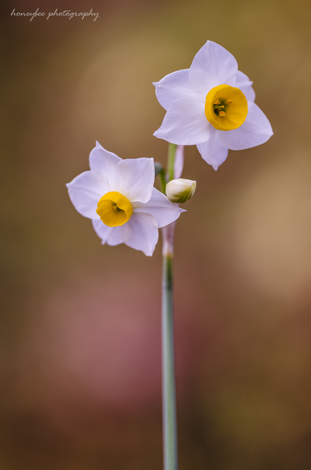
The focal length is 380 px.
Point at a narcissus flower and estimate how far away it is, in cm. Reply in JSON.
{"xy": [211, 106], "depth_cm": 11.8}
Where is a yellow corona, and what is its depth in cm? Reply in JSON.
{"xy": [226, 107], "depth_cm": 12.2}
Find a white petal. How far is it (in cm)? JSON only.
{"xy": [185, 123], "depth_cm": 11.8}
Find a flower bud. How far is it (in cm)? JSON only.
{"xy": [180, 190], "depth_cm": 11.4}
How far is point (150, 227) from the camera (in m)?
0.123
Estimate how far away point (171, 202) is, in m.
0.119
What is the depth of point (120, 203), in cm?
12.2
